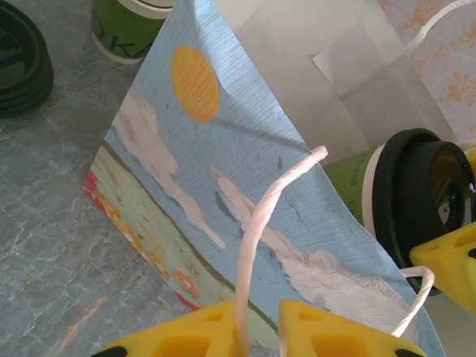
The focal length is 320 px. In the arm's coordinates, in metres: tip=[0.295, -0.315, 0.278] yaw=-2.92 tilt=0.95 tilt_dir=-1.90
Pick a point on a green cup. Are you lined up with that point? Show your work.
Green cup: pixel (127, 26)
Going straight down, the gripper lands at: (96, 304)
Error right in the picture ≈ -0.021 m (as if seen from straight overhead; perspective puts the point's pixel right of the landing spot)
Error up in the picture ≈ 0.258 m
Picture right, in the arm's axes = (cos(yaw), sin(yaw)) = (cos(-2.92), sin(-2.92)) = (-0.976, -0.220)
Picture up, in the arm's axes = (-sin(yaw), cos(yaw)) = (0.220, -0.976)
Move = error right × picture right + error up × picture up = -0.021 × (-0.976, -0.220) + 0.258 × (0.220, -0.976) = (0.077, -0.247) m
New position = tip + move = (0.295, -0.315) + (0.077, -0.247) = (0.372, -0.562) m
Length of the move = √(0.077² + (-0.247)²) = 0.259 m
Lined up (within 0.02 m)? 0.259 ≥ 0.02, so no
